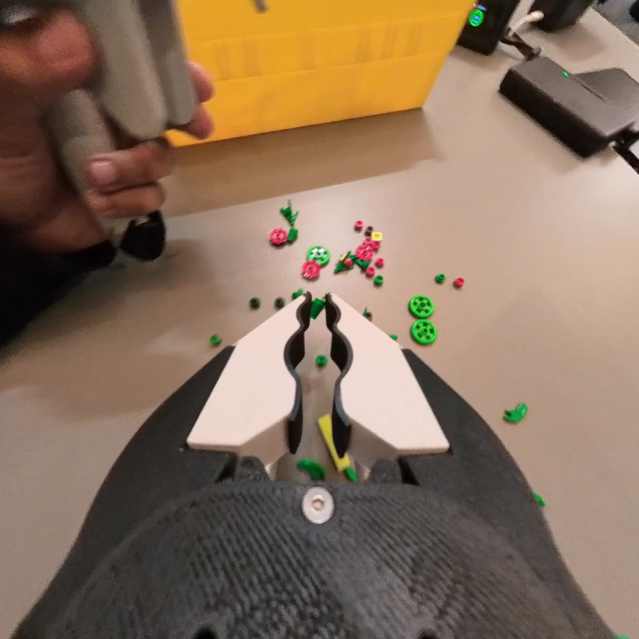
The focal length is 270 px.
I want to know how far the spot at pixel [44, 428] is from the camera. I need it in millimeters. 164 millimetres
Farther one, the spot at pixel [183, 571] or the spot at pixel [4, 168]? the spot at pixel [4, 168]
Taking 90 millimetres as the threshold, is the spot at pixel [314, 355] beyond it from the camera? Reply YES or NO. YES
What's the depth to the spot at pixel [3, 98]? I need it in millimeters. 100 millimetres
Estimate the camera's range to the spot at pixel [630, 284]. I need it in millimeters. 227 millimetres
